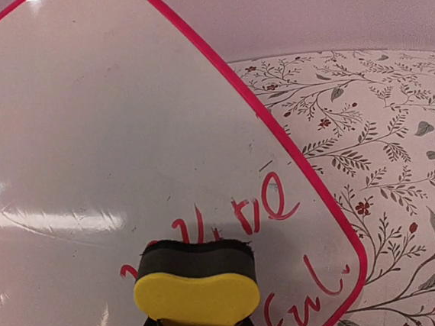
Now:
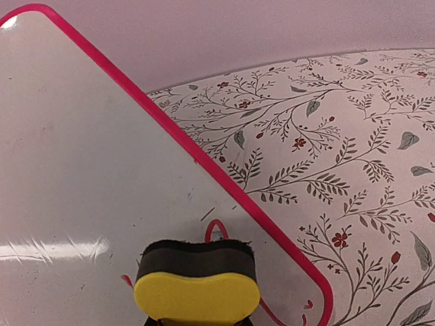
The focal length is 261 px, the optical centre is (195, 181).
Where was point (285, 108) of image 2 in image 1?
[311, 93]
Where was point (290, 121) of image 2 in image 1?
[316, 104]
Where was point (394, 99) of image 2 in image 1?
[411, 93]
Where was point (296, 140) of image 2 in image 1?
[321, 120]
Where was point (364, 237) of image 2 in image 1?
[384, 207]
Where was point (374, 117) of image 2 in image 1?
[393, 107]
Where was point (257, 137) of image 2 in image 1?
[285, 115]
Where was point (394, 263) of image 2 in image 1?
[411, 232]
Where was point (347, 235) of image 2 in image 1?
[369, 204]
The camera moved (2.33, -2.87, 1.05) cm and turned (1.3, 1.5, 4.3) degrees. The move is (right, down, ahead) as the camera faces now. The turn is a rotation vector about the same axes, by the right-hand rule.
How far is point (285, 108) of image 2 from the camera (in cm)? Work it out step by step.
In image 1: (311, 93)
Lens distortion: too large to triangulate
Depth by eye ≈ 29.2 cm
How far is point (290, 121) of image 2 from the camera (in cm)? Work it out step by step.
In image 1: (316, 104)
Lens distortion: too large to triangulate
Depth by eye ≈ 27.5 cm
